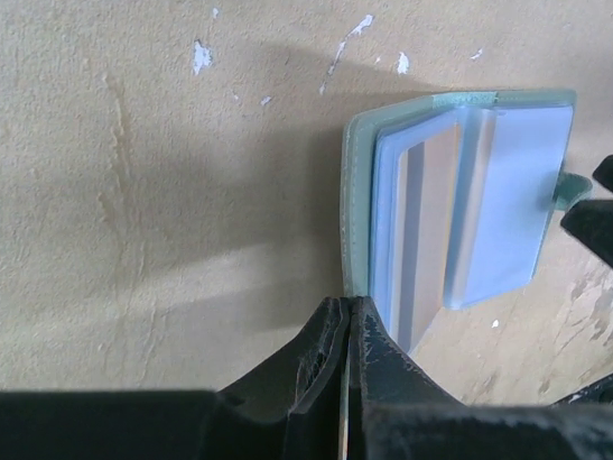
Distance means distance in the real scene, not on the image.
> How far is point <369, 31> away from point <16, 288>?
about 0.129 m
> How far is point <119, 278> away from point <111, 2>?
about 0.076 m
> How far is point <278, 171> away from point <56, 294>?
about 0.074 m
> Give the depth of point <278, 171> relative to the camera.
about 0.163 m
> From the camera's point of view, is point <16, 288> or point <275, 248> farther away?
point <275, 248>
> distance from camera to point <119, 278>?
about 0.154 m
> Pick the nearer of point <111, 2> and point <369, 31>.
point <111, 2>
